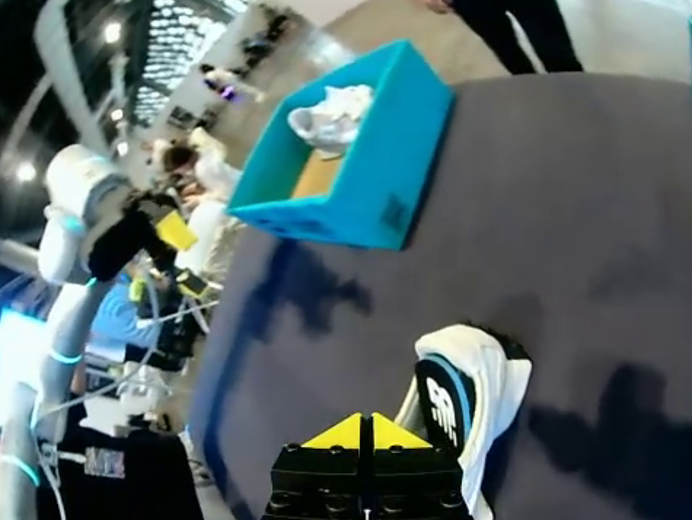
What is the depth value of point (603, 150)? Answer in inches. Answer: 9.8 inches or so.
Depth of point (568, 120) from the viewer? Answer in inches. Answer: About 11.5 inches from the camera.
From where this photo was taken, how far away is point (128, 452)? Answer in inches. Answer: Depth: 22.4 inches.
Point (596, 286) — depth? Answer in inches. Answer: Point (596, 286) sits about 8.7 inches away.
Distance of point (166, 102) from the lens? Answer in inches. Answer: The camera is 219.6 inches from point (166, 102).
what is distance of point (179, 401) to the camera
Answer in inches. Answer: Approximately 119.3 inches.
For the log: distance between point (128, 452) and point (603, 150)? Answer in inches. Answer: My estimate is 46.1 inches.
